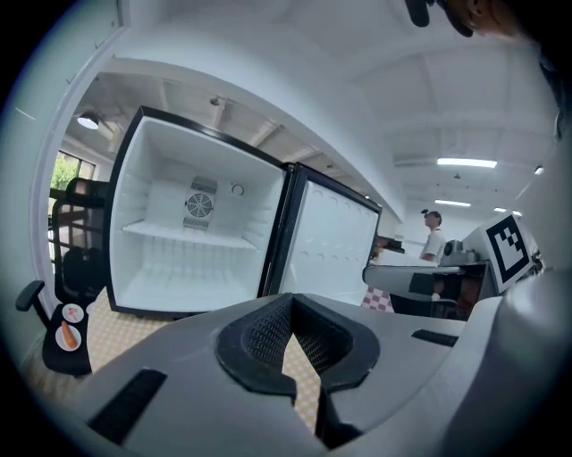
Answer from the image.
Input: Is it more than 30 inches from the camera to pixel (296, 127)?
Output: yes
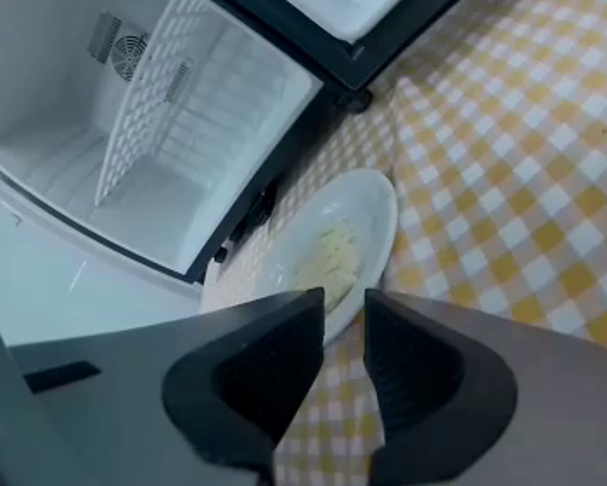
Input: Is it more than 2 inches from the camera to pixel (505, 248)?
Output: yes
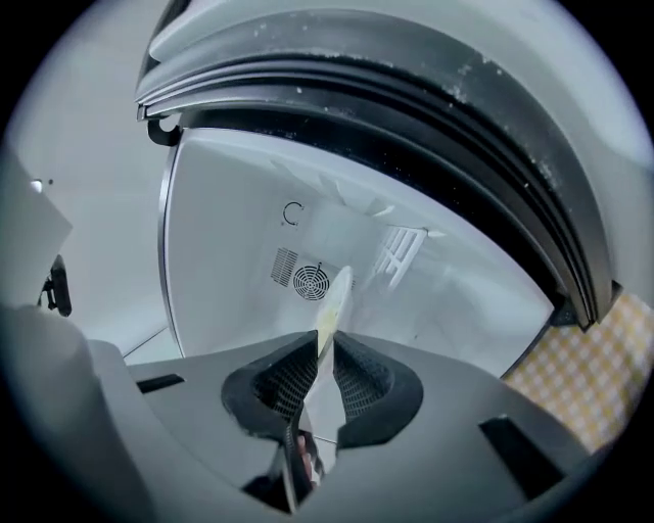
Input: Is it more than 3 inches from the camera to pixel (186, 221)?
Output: yes
